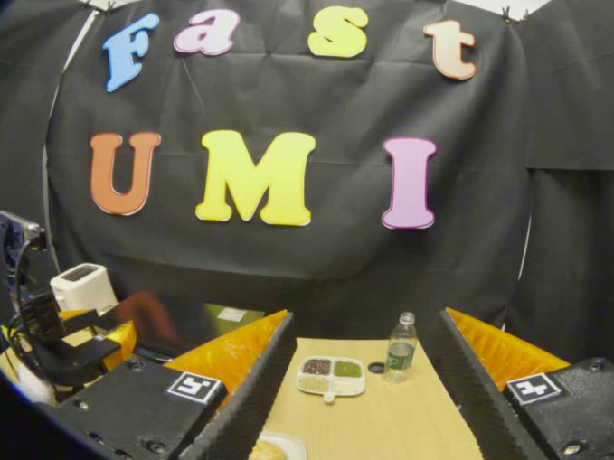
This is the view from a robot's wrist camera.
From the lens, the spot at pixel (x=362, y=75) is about 0.77 m away.
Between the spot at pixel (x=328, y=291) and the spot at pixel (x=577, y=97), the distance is 1.03 m.
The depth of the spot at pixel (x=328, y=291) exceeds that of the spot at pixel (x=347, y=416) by 0.37 m.
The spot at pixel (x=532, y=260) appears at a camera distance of 0.72 m.
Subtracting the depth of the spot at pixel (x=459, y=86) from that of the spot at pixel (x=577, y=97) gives -0.29 m.
